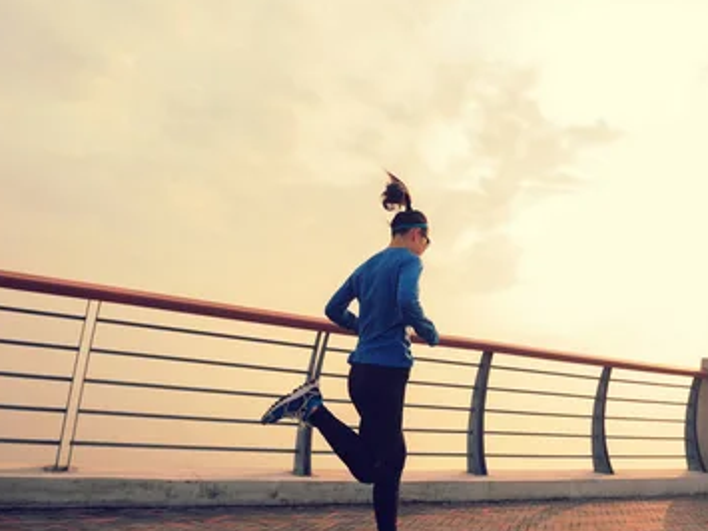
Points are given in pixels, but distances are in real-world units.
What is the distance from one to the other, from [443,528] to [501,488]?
5.25ft

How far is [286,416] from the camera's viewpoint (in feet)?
12.7

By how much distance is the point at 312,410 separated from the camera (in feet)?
12.8

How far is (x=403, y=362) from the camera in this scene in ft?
12.2

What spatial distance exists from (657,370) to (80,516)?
6254mm

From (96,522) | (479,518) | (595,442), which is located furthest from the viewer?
(595,442)

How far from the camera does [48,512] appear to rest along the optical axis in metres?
4.71

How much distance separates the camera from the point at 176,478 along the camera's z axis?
5221 mm

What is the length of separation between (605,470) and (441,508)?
8.42 ft

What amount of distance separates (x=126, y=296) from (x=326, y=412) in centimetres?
193

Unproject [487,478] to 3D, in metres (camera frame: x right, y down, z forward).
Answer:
(1.38, 2.17, 6.43)

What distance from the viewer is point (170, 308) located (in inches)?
197

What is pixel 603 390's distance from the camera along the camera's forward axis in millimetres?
7211

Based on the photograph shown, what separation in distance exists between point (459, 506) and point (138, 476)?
2.90 meters

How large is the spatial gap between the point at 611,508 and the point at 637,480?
104cm

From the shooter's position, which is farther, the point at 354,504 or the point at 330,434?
the point at 354,504

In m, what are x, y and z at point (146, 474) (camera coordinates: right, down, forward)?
(-1.60, 1.64, 5.23)

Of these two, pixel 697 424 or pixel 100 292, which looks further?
pixel 697 424

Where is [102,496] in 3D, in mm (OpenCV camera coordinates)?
(-1826, 1702, 4942)

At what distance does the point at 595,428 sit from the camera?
7364mm

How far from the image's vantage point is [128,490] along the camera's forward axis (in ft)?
16.5

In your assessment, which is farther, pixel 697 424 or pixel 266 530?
pixel 697 424

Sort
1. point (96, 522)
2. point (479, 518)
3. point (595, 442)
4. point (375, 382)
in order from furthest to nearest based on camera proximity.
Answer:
1. point (595, 442)
2. point (479, 518)
3. point (96, 522)
4. point (375, 382)
